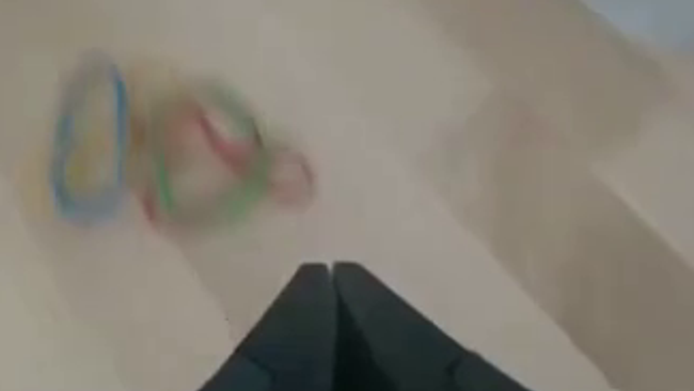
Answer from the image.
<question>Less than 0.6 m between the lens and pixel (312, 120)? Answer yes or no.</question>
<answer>yes</answer>
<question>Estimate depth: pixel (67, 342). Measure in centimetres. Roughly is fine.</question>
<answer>27 cm</answer>
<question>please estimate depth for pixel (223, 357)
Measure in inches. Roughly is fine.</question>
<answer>10 in</answer>
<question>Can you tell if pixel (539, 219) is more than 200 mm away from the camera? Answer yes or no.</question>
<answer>yes</answer>
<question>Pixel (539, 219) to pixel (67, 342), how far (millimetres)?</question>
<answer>187 mm</answer>
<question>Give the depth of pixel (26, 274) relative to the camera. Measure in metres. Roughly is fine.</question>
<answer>0.28 m</answer>
